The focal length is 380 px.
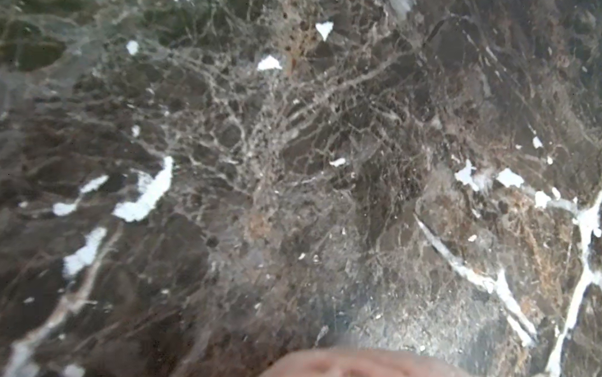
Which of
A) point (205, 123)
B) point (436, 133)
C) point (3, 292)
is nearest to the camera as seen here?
point (3, 292)

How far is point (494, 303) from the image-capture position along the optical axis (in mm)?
137

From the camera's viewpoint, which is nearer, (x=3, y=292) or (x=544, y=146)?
(x=3, y=292)

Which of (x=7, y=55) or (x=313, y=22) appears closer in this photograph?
(x=7, y=55)

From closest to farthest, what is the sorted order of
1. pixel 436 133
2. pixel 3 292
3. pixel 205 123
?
pixel 3 292
pixel 205 123
pixel 436 133

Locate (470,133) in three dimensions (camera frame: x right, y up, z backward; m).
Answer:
(0.075, 0.023, -0.158)

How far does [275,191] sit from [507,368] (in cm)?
11.0

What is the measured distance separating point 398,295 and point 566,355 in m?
0.09

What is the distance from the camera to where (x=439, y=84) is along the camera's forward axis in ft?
0.53

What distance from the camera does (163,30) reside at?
0.454ft

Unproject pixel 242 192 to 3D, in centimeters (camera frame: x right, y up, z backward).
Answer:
(-1.7, -0.2, -12.8)

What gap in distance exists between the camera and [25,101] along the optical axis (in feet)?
0.40

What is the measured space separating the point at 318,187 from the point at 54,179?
7.2cm

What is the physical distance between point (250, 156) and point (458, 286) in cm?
8.9

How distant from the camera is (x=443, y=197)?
14.6cm

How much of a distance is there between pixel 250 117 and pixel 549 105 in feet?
0.49

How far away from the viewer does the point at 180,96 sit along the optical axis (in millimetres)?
133

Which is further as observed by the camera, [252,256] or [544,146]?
[544,146]

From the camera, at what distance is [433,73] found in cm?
16.2

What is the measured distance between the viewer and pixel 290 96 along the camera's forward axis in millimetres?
142

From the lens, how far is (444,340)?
12.8 cm

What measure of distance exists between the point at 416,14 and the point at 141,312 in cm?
15.2

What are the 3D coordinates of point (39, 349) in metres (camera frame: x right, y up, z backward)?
(-0.062, -0.038, -0.106)
